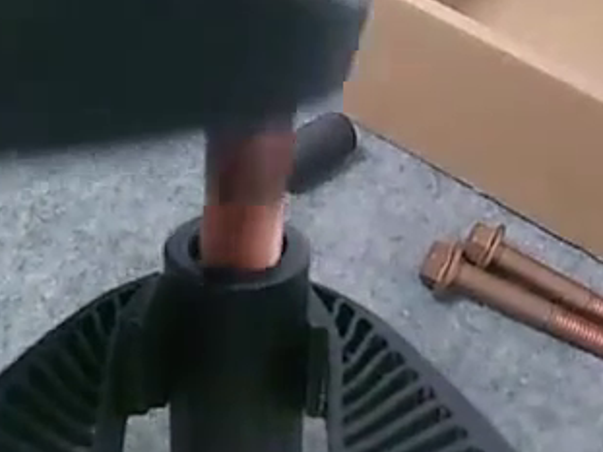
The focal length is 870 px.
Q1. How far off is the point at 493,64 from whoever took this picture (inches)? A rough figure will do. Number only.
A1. 12

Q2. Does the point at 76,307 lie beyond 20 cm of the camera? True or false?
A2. true

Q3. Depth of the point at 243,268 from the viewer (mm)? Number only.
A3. 118

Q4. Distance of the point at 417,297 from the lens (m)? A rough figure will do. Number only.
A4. 0.30

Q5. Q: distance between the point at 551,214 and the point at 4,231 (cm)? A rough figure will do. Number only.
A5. 19

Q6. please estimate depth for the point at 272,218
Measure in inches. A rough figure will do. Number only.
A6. 5

